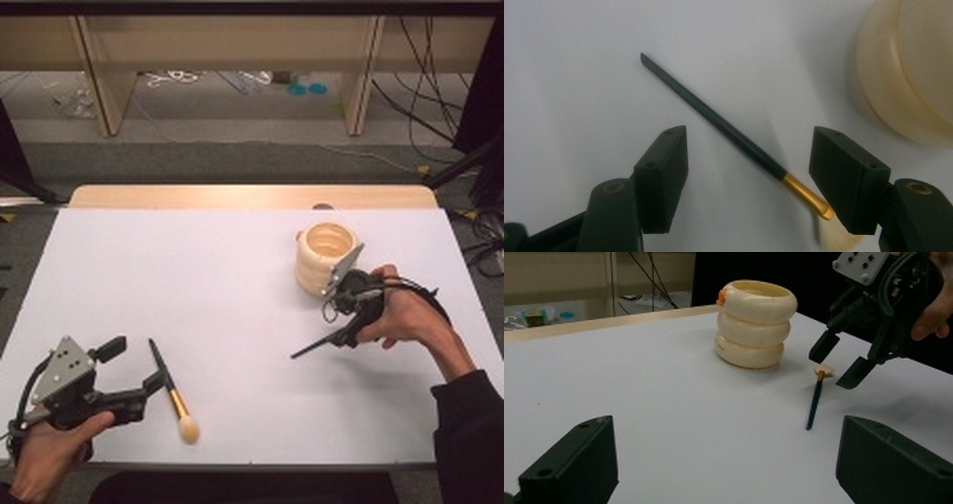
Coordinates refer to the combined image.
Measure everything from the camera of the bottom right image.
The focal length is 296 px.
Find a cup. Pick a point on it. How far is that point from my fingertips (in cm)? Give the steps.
Where the fingertips would meet: pixel (730, 428), depth ≈ 11.2 cm
Cup: pixel (753, 323), depth ≈ 37.0 cm
Forward = object depth - fingertip depth = 37.0 - 11.2 = 25.8 cm
Right of the fingertips ≈ 5.4 cm
Down from the fingertips ≈ -11.6 cm
Straight-line distance = √(forward² + right² + down²) = √(25.8² + 5.4² + (-11.6)²) = 28.8 cm
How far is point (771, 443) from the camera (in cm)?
29.3
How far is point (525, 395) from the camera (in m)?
0.308
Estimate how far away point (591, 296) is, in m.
1.606
